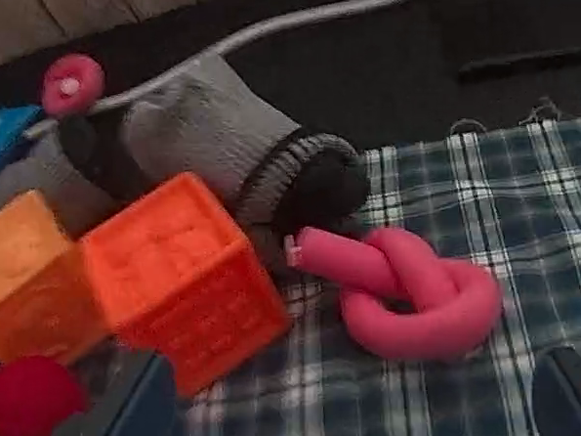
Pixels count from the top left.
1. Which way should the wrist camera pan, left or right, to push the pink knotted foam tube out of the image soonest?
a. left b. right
a.
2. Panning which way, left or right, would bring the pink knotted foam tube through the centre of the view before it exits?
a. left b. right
b.
